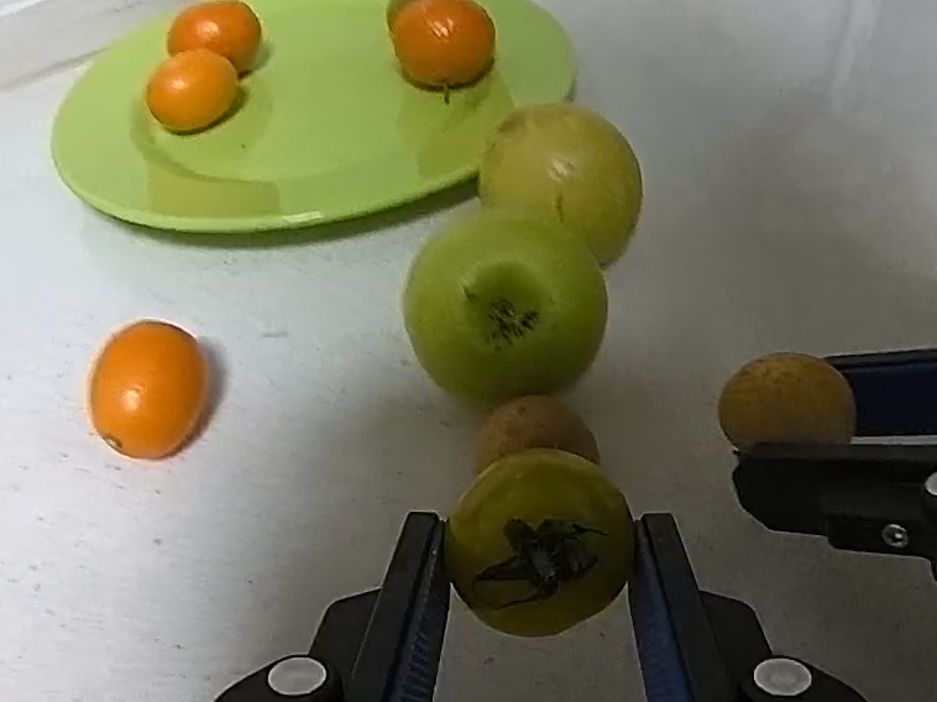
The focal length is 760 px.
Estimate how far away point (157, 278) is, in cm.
22.9
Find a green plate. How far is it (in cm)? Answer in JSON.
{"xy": [302, 178], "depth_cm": 25.6}
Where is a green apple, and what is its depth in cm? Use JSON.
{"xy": [503, 307], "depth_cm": 17.3}
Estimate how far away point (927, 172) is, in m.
0.296
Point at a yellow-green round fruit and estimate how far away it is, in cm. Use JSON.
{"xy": [564, 178], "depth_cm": 20.8}
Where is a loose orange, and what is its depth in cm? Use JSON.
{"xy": [150, 386], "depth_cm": 16.9}
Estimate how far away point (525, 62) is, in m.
0.302
